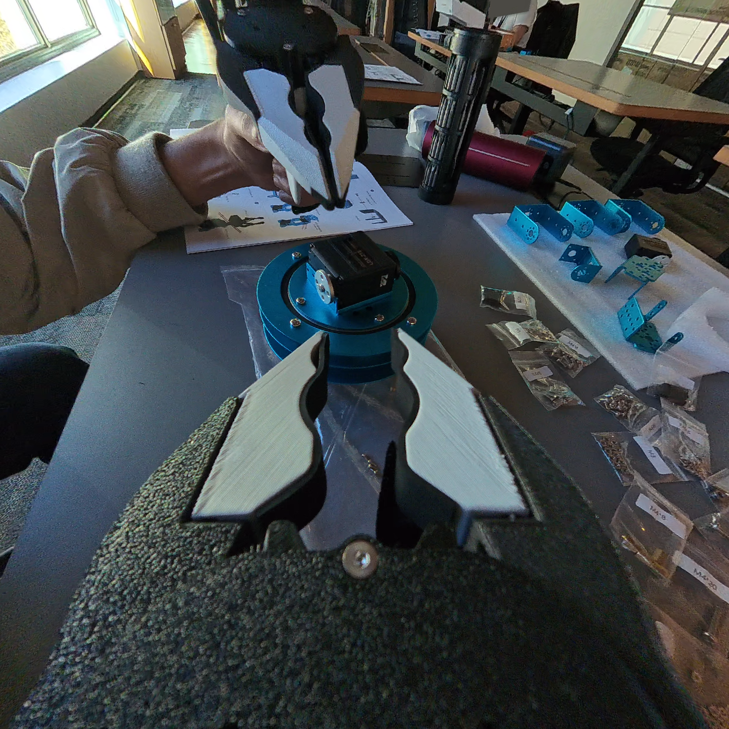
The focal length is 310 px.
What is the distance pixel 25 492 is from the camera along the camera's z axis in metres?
0.813

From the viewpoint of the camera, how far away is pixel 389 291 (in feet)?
0.647

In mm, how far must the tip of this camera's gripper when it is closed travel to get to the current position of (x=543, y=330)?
237

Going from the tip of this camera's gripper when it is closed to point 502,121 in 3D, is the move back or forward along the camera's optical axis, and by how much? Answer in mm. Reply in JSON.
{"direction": "forward", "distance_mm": 2938}

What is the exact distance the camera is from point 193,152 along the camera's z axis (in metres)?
0.297

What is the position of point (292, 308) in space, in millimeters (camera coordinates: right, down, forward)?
(-45, -35, 191)

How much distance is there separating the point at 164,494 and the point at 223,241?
35.6 cm

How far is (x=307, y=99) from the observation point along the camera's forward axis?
195 mm

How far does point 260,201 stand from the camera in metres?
0.419

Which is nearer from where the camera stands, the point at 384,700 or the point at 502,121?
the point at 384,700

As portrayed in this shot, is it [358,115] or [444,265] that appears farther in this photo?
[444,265]

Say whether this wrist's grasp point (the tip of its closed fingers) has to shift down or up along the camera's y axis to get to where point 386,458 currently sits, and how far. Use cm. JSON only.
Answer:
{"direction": "down", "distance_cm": 8.0}

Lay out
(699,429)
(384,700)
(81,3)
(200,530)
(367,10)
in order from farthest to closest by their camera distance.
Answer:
(367,10) > (81,3) > (699,429) > (200,530) > (384,700)

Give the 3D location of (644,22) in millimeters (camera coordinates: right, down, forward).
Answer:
(3152, -3843, 3438)

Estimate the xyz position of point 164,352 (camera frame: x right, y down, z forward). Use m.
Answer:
(-0.164, -0.010, 0.251)

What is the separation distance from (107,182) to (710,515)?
564 mm

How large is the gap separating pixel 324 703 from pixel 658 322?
446mm

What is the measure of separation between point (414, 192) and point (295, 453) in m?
0.521

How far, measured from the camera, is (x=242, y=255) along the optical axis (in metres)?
0.343

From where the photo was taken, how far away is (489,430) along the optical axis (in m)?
0.082

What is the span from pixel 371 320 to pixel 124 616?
16.0 centimetres

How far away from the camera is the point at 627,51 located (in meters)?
3.638

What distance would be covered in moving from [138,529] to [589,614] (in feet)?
0.265

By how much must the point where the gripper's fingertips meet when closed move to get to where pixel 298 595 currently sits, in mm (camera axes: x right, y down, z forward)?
(-9, 51, -105)

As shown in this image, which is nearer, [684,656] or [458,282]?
[684,656]

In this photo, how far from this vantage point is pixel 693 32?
3.114 meters

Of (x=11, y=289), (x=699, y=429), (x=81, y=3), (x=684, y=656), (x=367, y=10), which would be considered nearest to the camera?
(x=684, y=656)
